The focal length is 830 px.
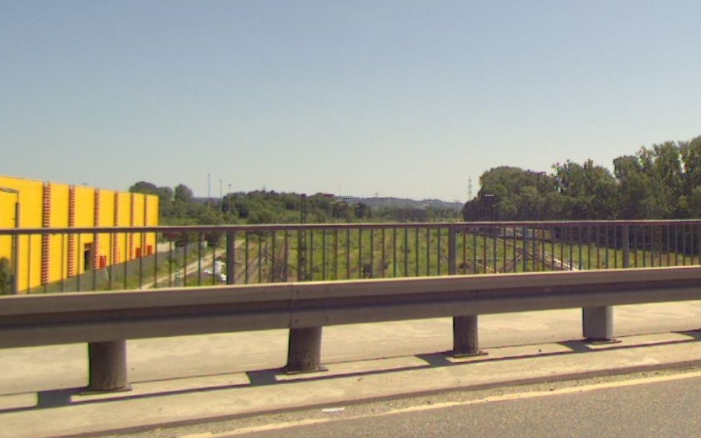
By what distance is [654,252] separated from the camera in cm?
1060

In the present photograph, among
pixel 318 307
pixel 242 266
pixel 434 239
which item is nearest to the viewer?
pixel 318 307

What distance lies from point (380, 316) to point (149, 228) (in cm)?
331

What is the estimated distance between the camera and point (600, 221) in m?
10.4

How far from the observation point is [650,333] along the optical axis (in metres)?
7.44

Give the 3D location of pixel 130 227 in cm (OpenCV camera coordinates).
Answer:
(-206, 8, 868)

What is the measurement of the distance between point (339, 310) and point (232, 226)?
3000mm

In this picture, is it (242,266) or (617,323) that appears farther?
(242,266)

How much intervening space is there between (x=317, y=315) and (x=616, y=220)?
570 centimetres

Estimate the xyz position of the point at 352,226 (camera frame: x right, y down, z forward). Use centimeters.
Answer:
(5, 8, 937)

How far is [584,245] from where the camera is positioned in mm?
10237

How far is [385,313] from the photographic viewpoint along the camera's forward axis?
6.32 metres

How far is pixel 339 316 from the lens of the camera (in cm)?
621

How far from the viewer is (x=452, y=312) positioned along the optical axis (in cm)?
645

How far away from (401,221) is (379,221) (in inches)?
10.0

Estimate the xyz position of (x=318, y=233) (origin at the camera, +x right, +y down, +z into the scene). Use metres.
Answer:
(-0.32, 0.15, 9.33)

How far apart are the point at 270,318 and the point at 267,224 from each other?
315cm

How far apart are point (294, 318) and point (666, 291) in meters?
3.31

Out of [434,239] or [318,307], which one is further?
[434,239]

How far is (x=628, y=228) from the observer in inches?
409

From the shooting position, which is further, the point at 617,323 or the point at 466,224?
the point at 466,224

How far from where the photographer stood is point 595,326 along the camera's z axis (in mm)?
7154

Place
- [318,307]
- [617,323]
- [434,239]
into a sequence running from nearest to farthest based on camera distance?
[318,307], [617,323], [434,239]
